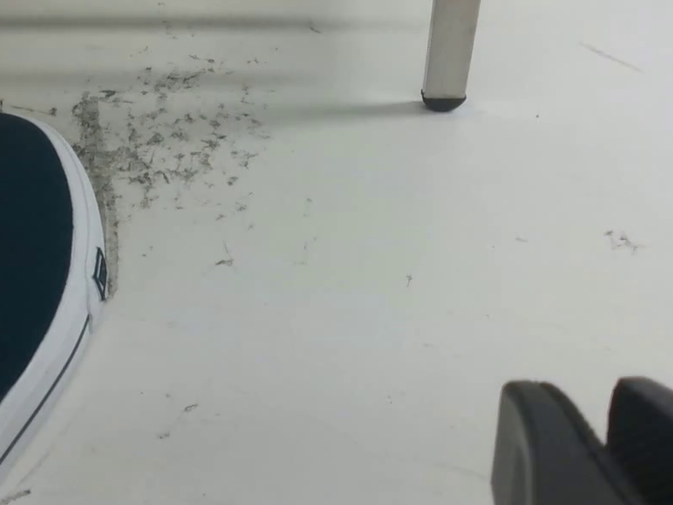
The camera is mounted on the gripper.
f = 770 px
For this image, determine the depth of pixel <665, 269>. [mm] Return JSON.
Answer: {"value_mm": 313}
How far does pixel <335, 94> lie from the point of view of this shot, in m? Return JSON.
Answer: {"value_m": 0.398}
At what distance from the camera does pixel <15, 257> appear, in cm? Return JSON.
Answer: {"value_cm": 24.8}
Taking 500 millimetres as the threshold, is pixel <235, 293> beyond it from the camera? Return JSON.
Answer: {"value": false}
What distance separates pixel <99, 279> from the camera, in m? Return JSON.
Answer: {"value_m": 0.278}
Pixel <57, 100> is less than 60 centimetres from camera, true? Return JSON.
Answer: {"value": true}
